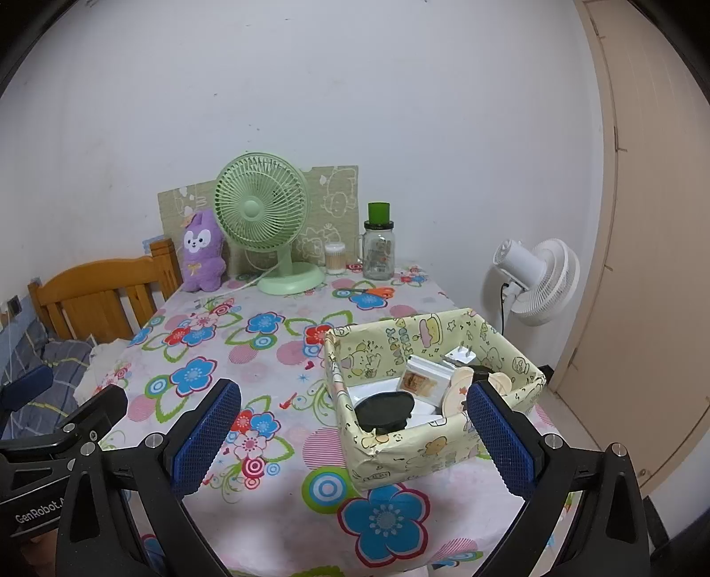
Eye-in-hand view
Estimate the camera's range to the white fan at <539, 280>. approximately 0.661 m
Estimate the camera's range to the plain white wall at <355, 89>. approximately 0.563 m
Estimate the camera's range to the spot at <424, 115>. approximately 0.612 m
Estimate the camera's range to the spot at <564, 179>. approximately 0.721 m
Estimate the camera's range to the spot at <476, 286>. approximately 0.884 m
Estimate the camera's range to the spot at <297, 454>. approximately 0.262 m
